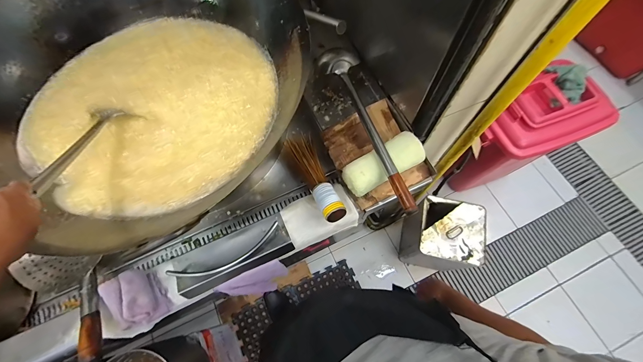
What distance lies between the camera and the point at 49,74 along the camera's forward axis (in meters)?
0.626

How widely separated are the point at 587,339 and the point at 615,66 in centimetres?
185.0

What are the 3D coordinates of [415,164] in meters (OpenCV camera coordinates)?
(0.211, -0.037, 0.619)

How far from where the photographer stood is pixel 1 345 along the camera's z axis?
55.2 cm

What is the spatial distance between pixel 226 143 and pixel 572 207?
5.575ft

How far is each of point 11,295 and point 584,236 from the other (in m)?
2.125

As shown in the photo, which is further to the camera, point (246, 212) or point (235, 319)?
point (235, 319)

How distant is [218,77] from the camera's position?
0.621 m

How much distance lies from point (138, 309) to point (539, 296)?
1.586 meters

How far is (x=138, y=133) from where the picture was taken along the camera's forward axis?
598 millimetres

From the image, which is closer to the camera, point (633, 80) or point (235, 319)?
point (235, 319)

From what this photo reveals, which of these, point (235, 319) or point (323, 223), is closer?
point (323, 223)

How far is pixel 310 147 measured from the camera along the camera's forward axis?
2.308 ft

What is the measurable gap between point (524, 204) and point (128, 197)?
167.5cm

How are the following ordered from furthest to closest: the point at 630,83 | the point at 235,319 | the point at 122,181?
the point at 630,83
the point at 235,319
the point at 122,181

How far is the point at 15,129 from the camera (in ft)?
1.831

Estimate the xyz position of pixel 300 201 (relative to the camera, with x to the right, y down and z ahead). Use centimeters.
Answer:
(-5.1, 4.8, 65.4)

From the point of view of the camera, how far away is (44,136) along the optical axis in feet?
1.870

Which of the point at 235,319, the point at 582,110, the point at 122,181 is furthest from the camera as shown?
the point at 235,319

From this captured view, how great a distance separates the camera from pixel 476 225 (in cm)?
104.7

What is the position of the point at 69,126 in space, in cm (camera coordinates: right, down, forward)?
(-53.0, -11.4, 57.8)

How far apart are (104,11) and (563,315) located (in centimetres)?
199.5

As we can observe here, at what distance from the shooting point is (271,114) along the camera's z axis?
57.7 cm
